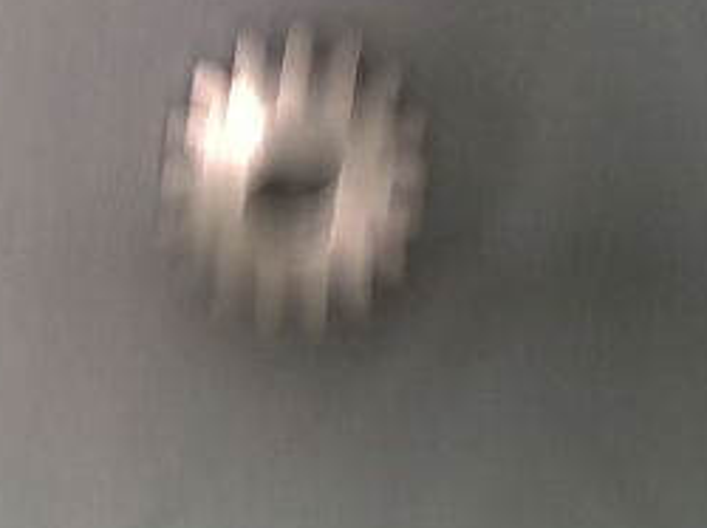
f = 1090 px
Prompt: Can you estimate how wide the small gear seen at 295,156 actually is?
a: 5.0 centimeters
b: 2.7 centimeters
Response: a

